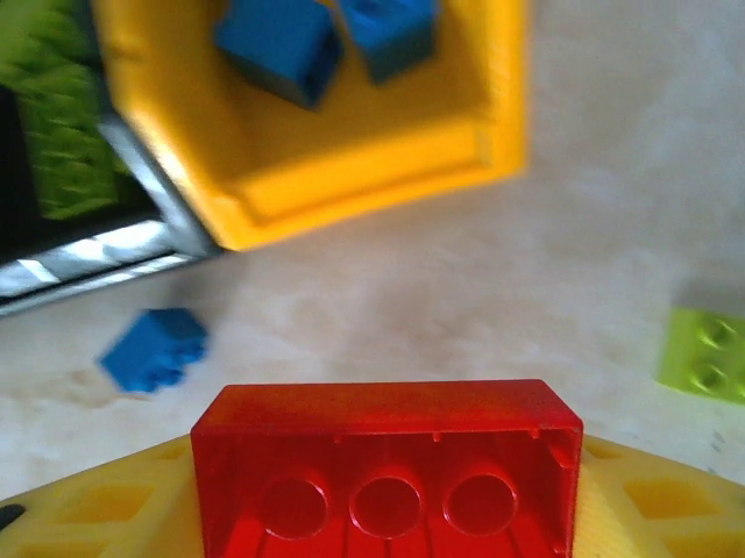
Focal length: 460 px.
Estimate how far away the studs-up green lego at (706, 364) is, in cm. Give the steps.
True size: about 3.0 cm
Edges: (701, 395), (716, 314)
Size in the image = sqrt((716 - 701)^2 + (395 - 314)^2) = 82 px
Distance from the camera = focal length * true size / size in the image = 460 * 3.0 / 82 = 16.8 cm
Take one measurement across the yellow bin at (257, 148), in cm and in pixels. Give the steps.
True size: about 12.8 cm
Edges: (130, 124), (525, 124)
Size in the image = 525 - 130 = 395 px
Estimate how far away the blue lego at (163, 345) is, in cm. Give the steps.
True size: about 4.2 cm
Edges: (122, 389), (191, 315)
Size in the image = sqrt((191 - 122)^2 + (389 - 315)^2) = 101 px
Distance from the camera = focal length * true size / size in the image = 460 * 4.2 / 101 = 19.1 cm
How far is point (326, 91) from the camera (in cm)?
20.8
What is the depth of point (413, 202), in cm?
20.3
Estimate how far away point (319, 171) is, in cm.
16.5
